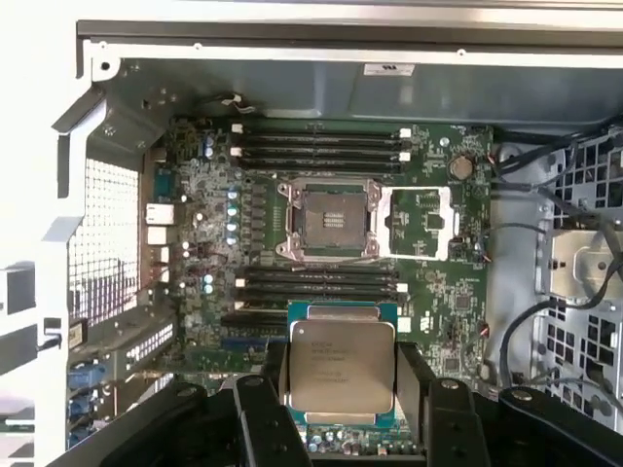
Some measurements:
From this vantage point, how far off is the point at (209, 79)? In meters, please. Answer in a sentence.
In this image, the depth of the point at (209, 79) is roughly 0.266 metres.
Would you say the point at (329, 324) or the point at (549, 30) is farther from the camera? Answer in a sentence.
As for the point at (329, 324) and the point at (549, 30), the farther away is the point at (549, 30).
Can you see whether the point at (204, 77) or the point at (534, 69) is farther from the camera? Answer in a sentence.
Comparing the point at (534, 69) and the point at (204, 77), the more distant object is the point at (204, 77).
